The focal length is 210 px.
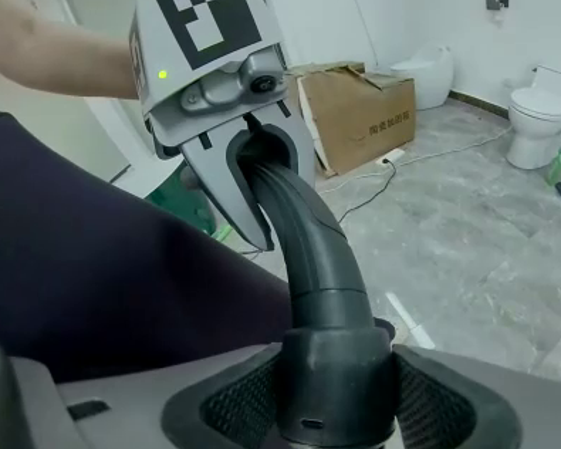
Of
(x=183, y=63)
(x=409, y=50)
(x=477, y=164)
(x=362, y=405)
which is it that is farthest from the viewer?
(x=409, y=50)

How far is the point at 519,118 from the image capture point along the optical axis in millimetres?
659

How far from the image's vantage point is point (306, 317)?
9.9cm

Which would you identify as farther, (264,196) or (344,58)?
(344,58)

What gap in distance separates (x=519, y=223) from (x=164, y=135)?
1323mm

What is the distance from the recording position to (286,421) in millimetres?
79

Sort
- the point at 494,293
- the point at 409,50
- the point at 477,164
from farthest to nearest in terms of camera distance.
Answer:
the point at 409,50 → the point at 477,164 → the point at 494,293

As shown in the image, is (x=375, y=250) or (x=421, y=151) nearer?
(x=375, y=250)

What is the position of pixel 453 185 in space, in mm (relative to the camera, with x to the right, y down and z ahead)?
(974, -248, 973)

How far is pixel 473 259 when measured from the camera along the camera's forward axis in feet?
2.212

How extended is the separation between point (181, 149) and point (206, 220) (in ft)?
4.447

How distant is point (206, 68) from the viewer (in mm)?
115

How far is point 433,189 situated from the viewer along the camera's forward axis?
1011mm

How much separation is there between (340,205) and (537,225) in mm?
1099

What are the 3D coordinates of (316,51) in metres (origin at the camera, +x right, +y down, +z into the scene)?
(0.257, -1.708, 1.822)

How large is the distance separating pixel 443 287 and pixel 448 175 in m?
0.767

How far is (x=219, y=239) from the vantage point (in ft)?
4.659

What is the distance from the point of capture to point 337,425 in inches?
2.65

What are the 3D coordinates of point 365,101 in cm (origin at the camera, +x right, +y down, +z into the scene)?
(48.2, -76.6, 115.7)

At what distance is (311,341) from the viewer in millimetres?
87

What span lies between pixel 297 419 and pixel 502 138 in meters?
2.072

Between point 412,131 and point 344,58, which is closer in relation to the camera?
point 412,131

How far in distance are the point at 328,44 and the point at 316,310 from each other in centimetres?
252.3
